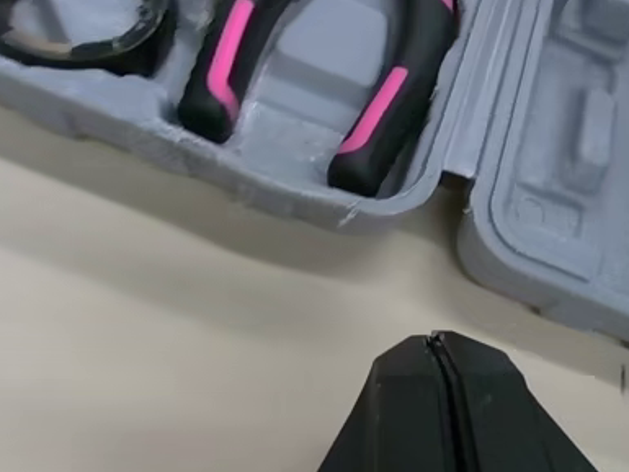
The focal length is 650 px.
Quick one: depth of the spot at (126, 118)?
14.5 cm
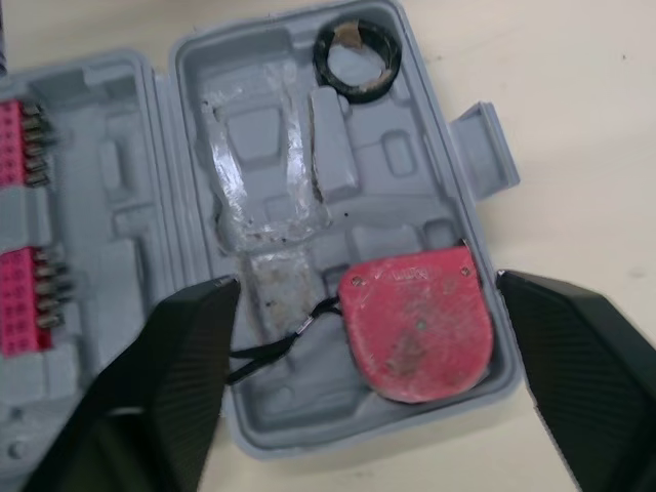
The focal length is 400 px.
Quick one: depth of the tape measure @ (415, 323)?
16.2 cm
